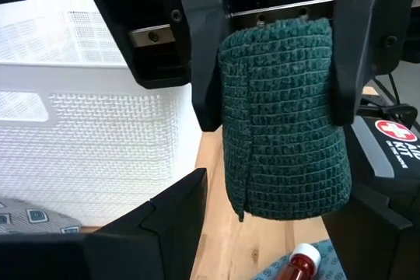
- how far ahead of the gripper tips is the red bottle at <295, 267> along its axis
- 9.6 centimeters from the fingertips.
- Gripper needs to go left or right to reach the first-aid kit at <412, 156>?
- Right, judging by the image.
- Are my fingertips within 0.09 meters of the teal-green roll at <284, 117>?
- Yes
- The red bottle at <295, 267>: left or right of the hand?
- I'd say right.
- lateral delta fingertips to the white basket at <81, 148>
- Maybe 16.2 centimeters left.
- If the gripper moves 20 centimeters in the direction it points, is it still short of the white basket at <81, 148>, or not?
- No
